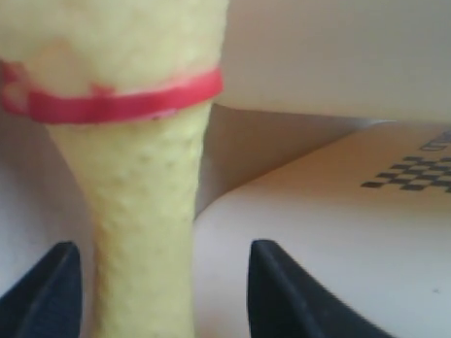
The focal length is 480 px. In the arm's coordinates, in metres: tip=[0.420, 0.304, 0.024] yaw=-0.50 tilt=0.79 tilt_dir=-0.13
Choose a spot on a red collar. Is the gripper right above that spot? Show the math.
Red collar: at (111, 101)
Where the gripper would land: (163, 275)
Gap right in the image: about -0.027 m
Gap up in the image: about 0.043 m
Image right, in the arm's axes = (cos(yaw), sin(yaw)) = (cos(-0.50), sin(-0.50)) = (0.878, -0.479)
Image up, in the arm's axes = (-sin(yaw), cos(yaw)) = (0.479, 0.878)
Move = gap right * image right + gap up * image up = -0.027 * (0.878, -0.479) + 0.043 * (0.479, 0.878) = (-0.003, 0.051) m
Target = tip + move = (0.420, 0.304) + (-0.003, 0.051) = (0.417, 0.355) m
Distance to move = sqrt((-0.003)^2 + 0.051^2) = 0.051 m
Lined up (within 0.02 m)? 0.051 >= 0.02, so no
